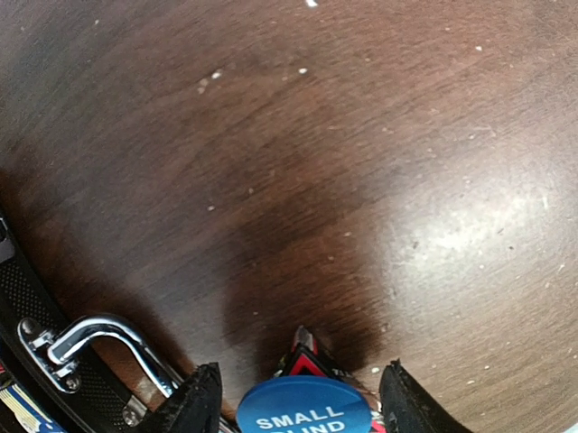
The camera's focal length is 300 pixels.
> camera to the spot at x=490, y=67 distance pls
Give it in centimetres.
7.1 cm
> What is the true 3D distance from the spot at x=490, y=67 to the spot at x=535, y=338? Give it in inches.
4.4 in
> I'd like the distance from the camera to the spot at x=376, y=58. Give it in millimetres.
74 mm
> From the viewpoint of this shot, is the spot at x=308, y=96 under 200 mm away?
Yep
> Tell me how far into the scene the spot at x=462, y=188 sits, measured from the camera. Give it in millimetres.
83 mm
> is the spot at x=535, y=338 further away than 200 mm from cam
Nope
